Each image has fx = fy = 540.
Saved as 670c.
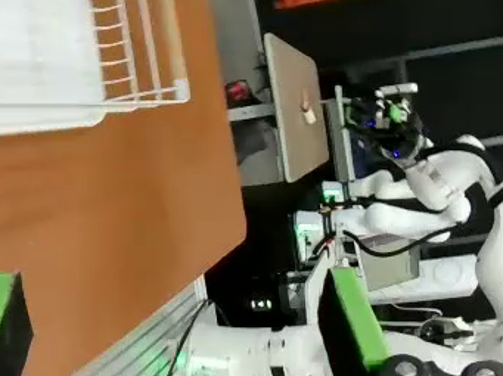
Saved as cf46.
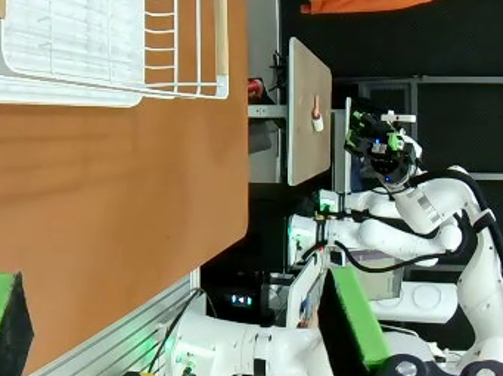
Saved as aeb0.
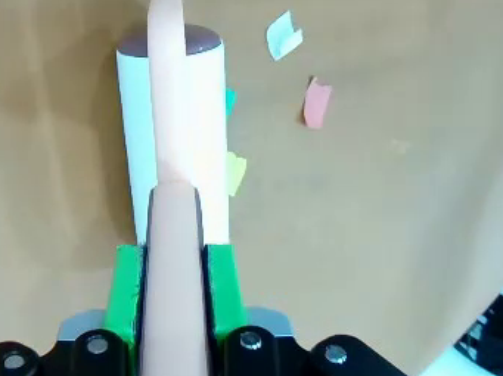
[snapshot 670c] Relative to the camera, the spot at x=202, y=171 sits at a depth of 1018 millimeters.
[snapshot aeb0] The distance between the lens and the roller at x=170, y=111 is 155 millimeters.
